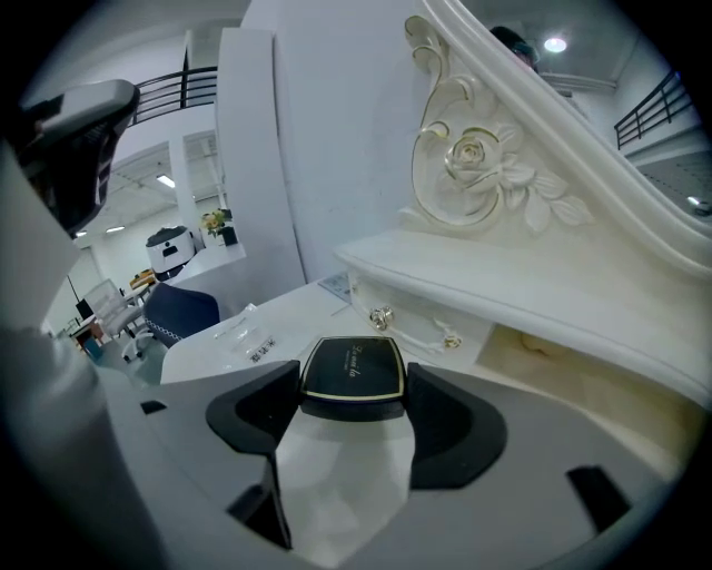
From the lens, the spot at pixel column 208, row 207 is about 295.8 centimeters away.
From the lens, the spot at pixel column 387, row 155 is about 26.7 centimeters away.
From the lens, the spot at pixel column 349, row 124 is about 29.1 centimeters away.
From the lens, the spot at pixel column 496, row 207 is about 14.7 centimeters away.
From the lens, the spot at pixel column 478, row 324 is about 10.8 centimeters away.
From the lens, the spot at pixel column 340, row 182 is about 39.4 centimeters away.
